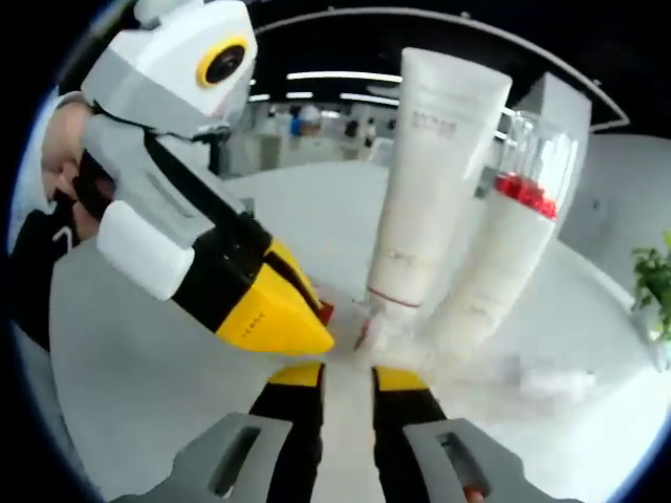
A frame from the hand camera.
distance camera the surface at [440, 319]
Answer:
Roughly 5.3in.
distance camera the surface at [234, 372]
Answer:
Roughly 4.3in.
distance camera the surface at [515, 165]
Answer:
Roughly 3.4in.
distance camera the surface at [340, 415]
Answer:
Roughly 4.0in.
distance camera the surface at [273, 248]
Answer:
Roughly 4.3in.
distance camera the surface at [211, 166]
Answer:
Roughly 22.3in.
